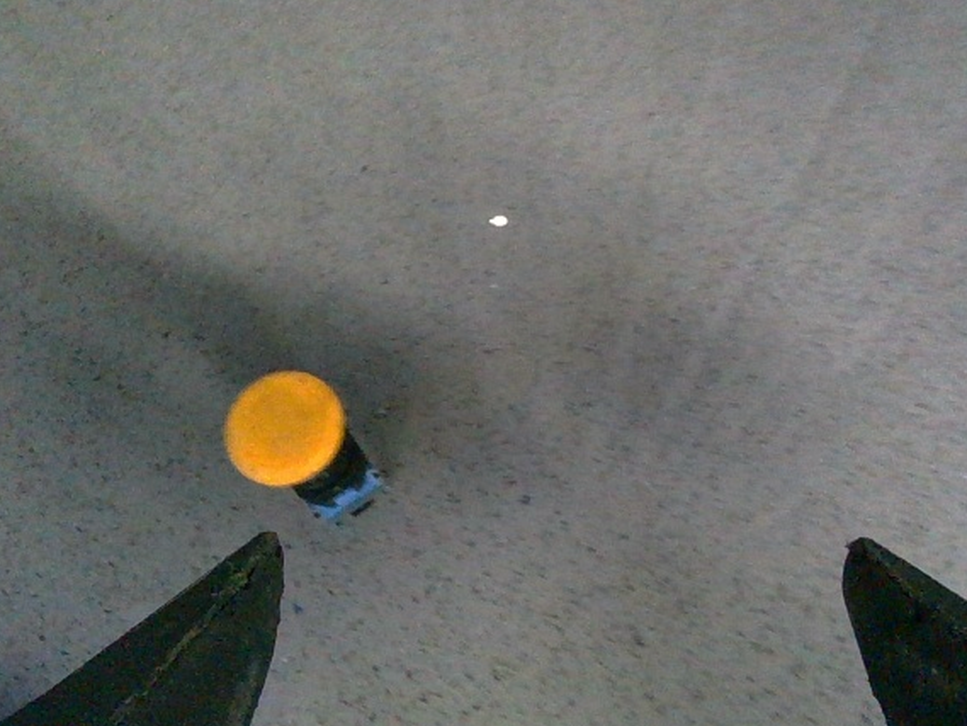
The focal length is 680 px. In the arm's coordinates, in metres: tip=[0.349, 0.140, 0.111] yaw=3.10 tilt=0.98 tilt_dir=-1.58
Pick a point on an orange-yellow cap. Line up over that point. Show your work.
Orange-yellow cap: pixel (288, 420)
Going straight down, the gripper lands at: (543, 661)
Error right in the image ≈ -0.081 m
Error up in the image ≈ 0.063 m
Image right, in the arm's axes = (cos(yaw), sin(yaw)) = (cos(3.10), sin(3.10)) = (-0.999, 0.042)
Image up, in the arm's axes = (-sin(yaw), cos(yaw)) = (-0.042, -0.999)
Move = error right × image right + error up × image up = -0.081 × (-0.999, 0.042) + 0.063 × (-0.042, -0.999) = (0.078, -0.066) m
Target = tip + move = (0.349, 0.140) + (0.078, -0.066) = (0.427, 0.074) m
Length of the move = √(0.078² + (-0.066)²) = 0.102 m
Already lined up (within 0.02 m)? 0.102 ≥ 0.02, so no
